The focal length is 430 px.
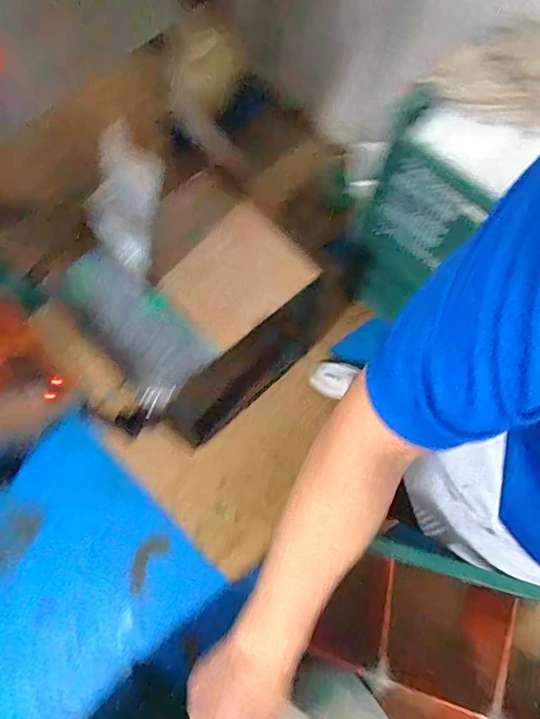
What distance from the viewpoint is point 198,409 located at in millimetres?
1217

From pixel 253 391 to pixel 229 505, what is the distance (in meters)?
0.32

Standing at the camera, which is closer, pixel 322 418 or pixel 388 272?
pixel 388 272

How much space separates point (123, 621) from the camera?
3.467ft

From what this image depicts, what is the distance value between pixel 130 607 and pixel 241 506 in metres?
0.36

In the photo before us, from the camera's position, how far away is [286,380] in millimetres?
1239

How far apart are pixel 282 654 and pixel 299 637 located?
0.062ft

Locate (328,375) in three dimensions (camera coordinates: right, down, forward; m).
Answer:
(0.163, 0.046, 1.209)

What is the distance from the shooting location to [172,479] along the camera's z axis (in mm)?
1152

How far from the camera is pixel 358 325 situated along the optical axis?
1.29 meters

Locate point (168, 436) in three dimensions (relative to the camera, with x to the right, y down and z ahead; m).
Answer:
(-0.270, 0.207, 1.159)

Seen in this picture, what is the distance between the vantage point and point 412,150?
2.530ft

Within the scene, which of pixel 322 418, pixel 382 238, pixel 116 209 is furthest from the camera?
pixel 322 418

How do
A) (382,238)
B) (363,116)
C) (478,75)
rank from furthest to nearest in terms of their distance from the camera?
(363,116) > (382,238) > (478,75)

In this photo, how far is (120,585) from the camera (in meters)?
1.10

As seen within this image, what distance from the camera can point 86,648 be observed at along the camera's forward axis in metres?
1.04

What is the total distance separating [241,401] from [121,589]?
0.57 metres

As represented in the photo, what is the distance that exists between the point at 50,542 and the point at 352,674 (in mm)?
894

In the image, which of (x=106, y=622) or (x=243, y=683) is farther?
(x=106, y=622)

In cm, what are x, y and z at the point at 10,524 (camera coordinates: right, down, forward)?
(-70.9, 45.0, 118.4)

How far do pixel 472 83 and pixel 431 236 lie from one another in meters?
0.28

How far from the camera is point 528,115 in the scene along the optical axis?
835mm

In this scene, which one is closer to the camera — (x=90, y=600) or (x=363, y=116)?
(x=90, y=600)
